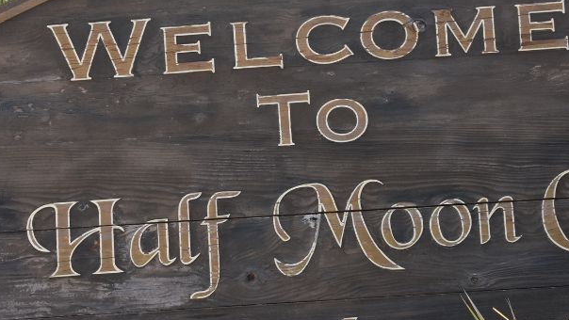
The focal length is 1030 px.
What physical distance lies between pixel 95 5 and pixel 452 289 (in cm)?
110

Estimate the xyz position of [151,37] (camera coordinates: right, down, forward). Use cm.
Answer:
(-32, -30, 250)

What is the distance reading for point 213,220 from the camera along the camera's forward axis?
8.04 ft

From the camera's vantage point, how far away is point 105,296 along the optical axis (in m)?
2.45

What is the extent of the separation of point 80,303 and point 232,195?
43 cm

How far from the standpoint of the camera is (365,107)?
8.04 feet

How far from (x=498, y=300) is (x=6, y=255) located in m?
1.16

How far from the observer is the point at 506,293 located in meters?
2.41

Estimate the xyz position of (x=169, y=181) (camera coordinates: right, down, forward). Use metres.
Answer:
(-0.27, 0.05, 2.46)

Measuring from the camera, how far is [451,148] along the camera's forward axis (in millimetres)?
2436

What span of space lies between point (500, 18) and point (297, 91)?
0.52m

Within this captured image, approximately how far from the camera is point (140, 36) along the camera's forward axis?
2.50m

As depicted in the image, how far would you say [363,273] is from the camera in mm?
2437

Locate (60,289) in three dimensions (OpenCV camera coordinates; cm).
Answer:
(-52, 30, 246)

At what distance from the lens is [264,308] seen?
2439 mm

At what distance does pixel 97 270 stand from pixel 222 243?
0.30 metres

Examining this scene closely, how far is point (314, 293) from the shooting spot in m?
2.44

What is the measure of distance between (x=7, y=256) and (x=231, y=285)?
532mm
